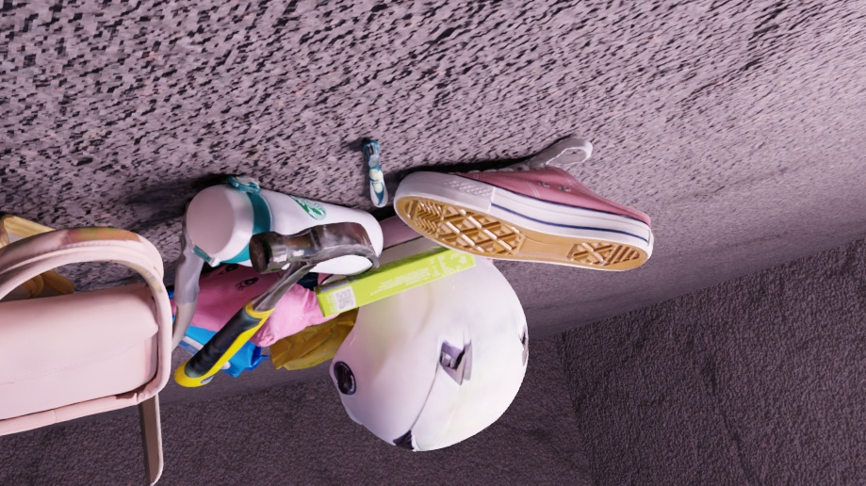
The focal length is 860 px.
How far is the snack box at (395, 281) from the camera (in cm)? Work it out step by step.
Edge pixels: (319, 308), (471, 255)
Actual span across the view ≈ 16.1 cm
Span in the image = √((471 - 319)² + (308 - 255)²) = 161 px
Depth = focal length × actual span / span in the image = 860 × 16.1 / 161 = 86.0 cm
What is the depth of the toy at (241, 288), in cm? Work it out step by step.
Edge pixels: (198, 292), (327, 320)
Actual span across the view ≈ 14.3 cm
Span in the image = √((327 - 198)² + (320 - 292)²) = 132 px
Depth = focal length × actual span / span in the image = 860 × 14.3 / 132 = 93.2 cm
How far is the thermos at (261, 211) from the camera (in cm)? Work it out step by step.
Edge pixels: (185, 219), (382, 234)
Actual span across the view ≈ 17.2 cm
Span in the image = √((382 - 185)² + (234 - 219)²) = 198 px
Depth = focal length × actual span / span in the image = 860 × 17.2 / 198 = 74.7 cm
